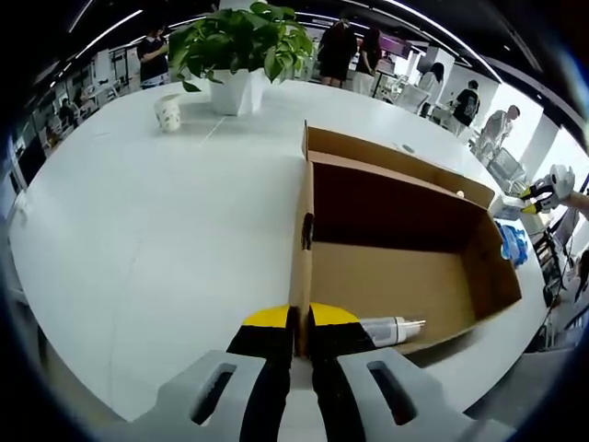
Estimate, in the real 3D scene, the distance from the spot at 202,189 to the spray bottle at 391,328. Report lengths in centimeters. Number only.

29.1

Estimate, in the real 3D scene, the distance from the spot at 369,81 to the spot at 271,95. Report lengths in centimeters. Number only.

238.2

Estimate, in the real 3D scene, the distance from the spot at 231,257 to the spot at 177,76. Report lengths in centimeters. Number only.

48.1

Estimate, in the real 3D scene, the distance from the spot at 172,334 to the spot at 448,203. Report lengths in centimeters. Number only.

34.0

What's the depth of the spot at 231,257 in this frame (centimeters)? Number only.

20.0

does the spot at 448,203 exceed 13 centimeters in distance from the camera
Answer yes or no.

Yes.

